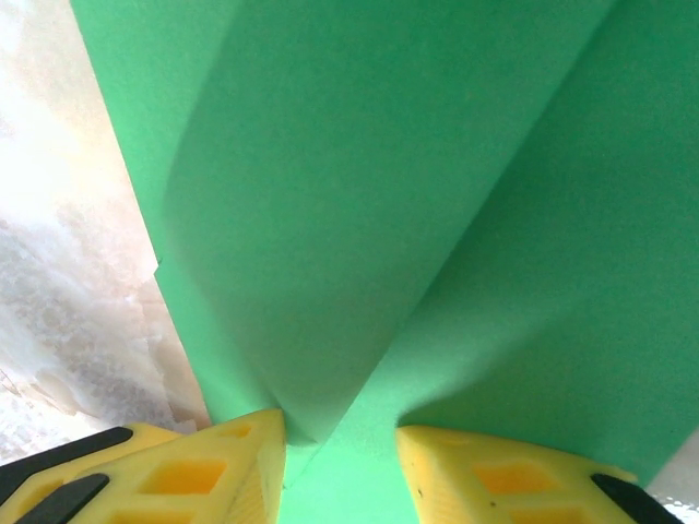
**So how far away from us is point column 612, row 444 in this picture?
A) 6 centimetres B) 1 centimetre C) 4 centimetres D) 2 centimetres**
A) 6 centimetres

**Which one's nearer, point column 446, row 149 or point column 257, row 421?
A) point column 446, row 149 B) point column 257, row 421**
A) point column 446, row 149

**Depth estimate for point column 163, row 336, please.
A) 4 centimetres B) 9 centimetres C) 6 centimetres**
B) 9 centimetres

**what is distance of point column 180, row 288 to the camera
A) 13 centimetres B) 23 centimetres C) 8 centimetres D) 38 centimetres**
C) 8 centimetres

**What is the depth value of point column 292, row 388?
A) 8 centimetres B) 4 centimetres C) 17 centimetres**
A) 8 centimetres

